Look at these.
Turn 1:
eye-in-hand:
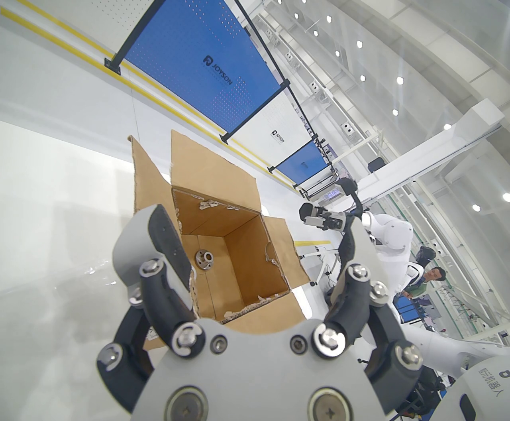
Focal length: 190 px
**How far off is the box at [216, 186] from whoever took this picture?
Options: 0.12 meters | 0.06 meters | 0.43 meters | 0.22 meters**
0.43 meters

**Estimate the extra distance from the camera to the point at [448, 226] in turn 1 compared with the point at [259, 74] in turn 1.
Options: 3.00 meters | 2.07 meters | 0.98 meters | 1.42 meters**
3.00 meters

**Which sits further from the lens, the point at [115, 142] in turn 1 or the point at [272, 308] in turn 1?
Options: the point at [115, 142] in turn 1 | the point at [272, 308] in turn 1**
the point at [115, 142] in turn 1

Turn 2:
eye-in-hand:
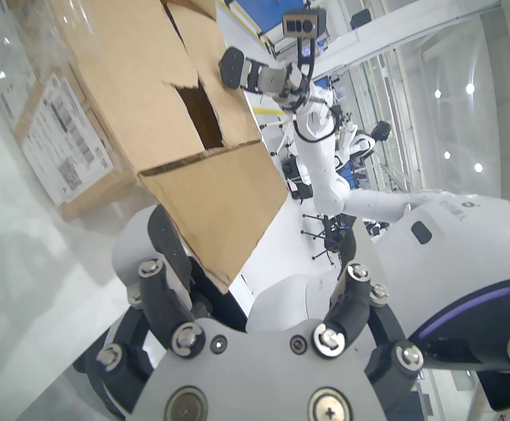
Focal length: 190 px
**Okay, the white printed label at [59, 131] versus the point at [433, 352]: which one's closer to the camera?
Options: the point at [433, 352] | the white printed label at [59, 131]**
the white printed label at [59, 131]

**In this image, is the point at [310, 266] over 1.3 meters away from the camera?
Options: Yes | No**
Yes

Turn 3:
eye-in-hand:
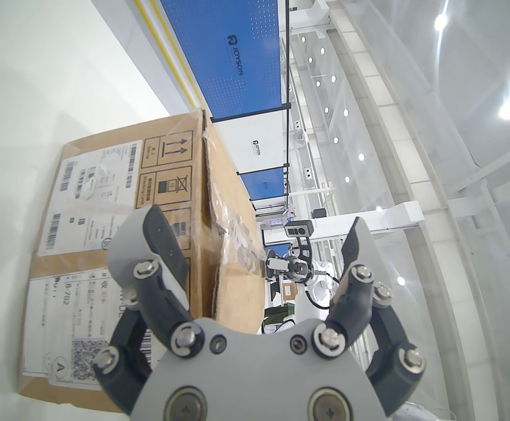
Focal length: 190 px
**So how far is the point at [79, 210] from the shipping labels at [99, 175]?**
0.03 meters

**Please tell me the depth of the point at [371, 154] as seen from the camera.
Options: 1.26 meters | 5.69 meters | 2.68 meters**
5.69 meters

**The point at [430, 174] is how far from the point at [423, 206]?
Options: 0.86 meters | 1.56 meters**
0.86 meters

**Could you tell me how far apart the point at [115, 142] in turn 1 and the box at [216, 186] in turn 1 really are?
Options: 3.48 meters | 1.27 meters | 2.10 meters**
1.27 meters

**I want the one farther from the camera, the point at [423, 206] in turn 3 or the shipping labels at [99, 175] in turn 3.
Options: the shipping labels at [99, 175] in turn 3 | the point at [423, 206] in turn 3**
the point at [423, 206] in turn 3

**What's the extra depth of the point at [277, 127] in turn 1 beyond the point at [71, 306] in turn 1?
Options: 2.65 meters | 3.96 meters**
2.65 meters

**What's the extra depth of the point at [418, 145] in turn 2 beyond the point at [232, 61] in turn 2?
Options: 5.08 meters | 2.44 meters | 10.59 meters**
5.08 meters

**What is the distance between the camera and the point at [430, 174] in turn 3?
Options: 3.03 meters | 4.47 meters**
4.47 meters

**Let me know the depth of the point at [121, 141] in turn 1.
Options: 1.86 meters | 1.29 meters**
1.29 meters

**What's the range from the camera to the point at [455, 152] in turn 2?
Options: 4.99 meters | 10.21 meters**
4.99 meters

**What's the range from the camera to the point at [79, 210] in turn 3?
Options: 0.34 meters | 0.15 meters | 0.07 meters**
0.15 meters

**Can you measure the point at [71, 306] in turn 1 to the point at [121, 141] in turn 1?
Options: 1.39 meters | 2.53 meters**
1.39 meters

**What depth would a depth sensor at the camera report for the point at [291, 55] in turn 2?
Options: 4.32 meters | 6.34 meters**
4.32 meters

